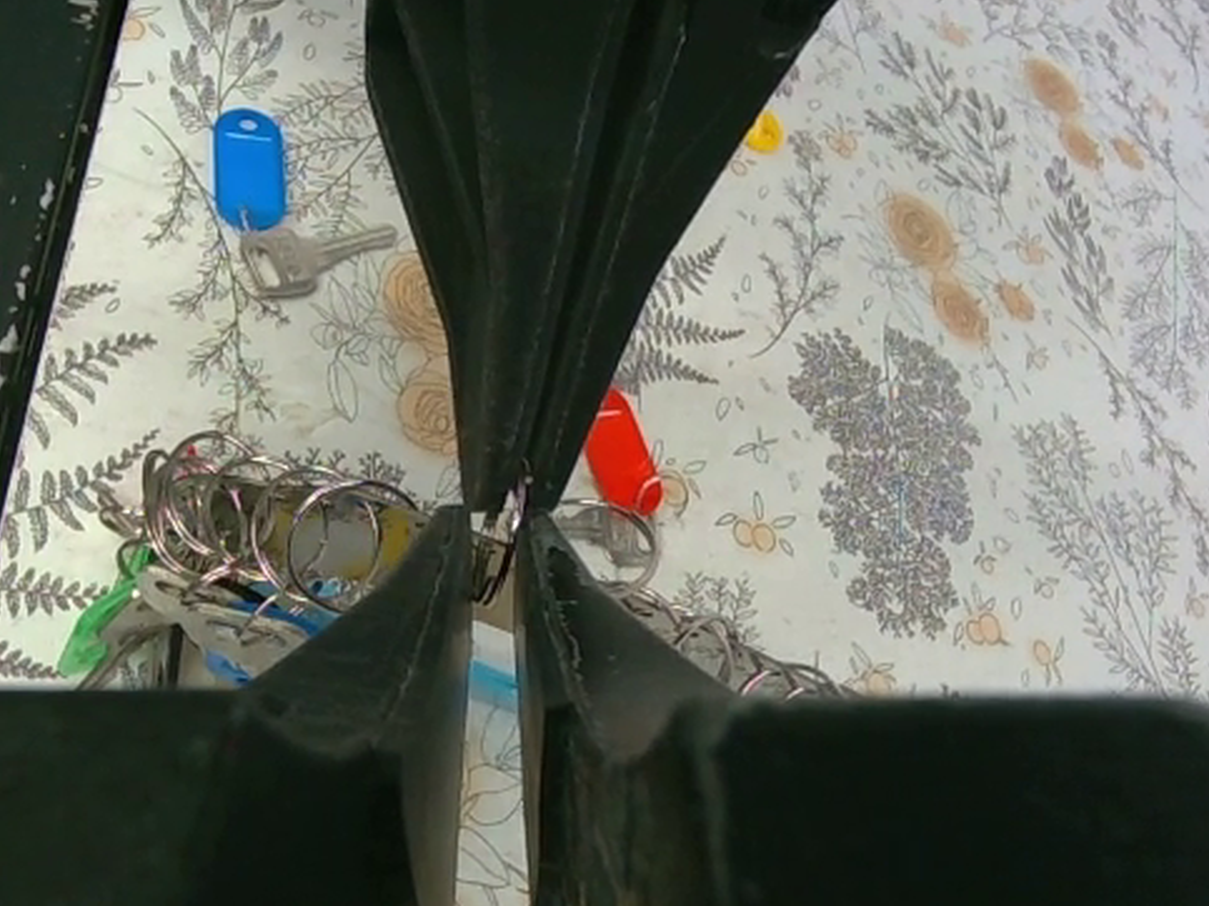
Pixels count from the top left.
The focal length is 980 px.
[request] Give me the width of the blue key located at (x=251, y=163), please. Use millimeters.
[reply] 21 millimeters
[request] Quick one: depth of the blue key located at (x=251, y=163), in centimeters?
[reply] 31.1 centimeters
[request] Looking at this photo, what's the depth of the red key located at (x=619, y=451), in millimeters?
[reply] 315 millimeters
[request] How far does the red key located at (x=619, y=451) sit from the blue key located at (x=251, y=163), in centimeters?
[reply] 14.9 centimeters
